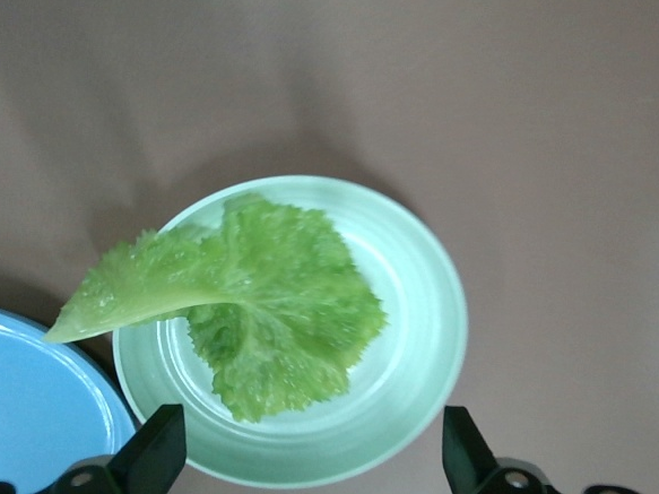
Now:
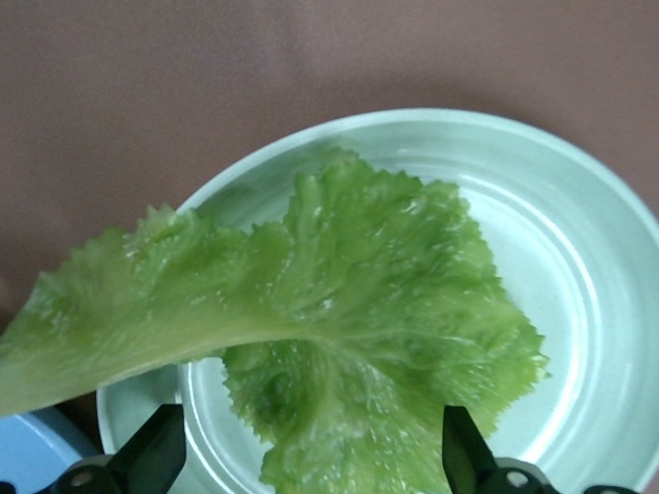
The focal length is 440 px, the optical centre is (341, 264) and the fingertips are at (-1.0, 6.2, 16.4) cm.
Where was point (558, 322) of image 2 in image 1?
[390, 292]
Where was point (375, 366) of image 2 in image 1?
[278, 319]
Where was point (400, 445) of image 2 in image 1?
[299, 370]
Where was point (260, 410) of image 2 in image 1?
[212, 352]
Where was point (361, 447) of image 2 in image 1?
[274, 371]
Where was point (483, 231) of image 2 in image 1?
[342, 238]
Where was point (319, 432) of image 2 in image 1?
[244, 357]
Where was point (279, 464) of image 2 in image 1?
[222, 378]
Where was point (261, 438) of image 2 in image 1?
[213, 369]
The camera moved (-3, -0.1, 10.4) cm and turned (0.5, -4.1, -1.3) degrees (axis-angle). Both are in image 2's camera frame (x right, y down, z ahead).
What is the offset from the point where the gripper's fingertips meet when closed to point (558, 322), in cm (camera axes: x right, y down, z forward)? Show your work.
Same point in image 1: (390, 292)
Lens distortion: small
Corrected for the turn = (390, 292) rotated by (-0.5, 4.1, 1.3) degrees = (422, 298)
Parallax in x = 422 - 558 = -136 px
Pixels from centre = 422 - 341 = 81 px
Depth = (focal length * move right - pixels from centre * move ahead) / parallax = (440 * (-3) - 81 * 10.4) / (-136) = (-1320 - 842.4) / (-136) = -2162.4 / (-136) = 15.9 cm
Right of the camera = (x - centre x) * depth / focal length = (558 - 341) * 15.9 / 440 = 7.8 cm
Down from the camera = (y - centre y) * depth / focal length = (322 - 264) * 15.9 / 440 = 2.1 cm
From the fingertips = (right, down, depth) - fingertips = (7.8, 2.1, 15.9) - (-1.0, 6.2, 16.4) = (8.8, -4.1, -0.5) cm
Between the fingers? no
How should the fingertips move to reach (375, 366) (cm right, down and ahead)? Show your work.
Same point in image 1: (278, 319)
Lens distortion: small
Corrected for the turn = (278, 319) rotated by (-0.5, 4.1, 1.3) degrees = (309, 321)
Parallax in x = 309 - 375 = -66 px
Pixels from centre = 309 - 341 = -32 px
Depth = (focal length * move right - pixels from centre * move ahead) / parallax = (440 * (-3) - (-32) * 10.4) / (-66) = (-1320 - (-332.8)) / (-66) = -987.2 / (-66) = 15.0 cm
Right of the camera = (x - centre x) * depth / focal length = (375 - 341) * 15.0 / 440 = 1.2 cm
Down from the camera = (y - centre y) * depth / focal length = (366 - 264) * 15.0 / 440 = 3.5 cm
From the fingertips = (right, down, depth) - fingertips = (1.2, 3.5, 15.0) - (-1.0, 6.2, 16.4) = (2.2, -2.7, -1.4) cm
Between the fingers? no
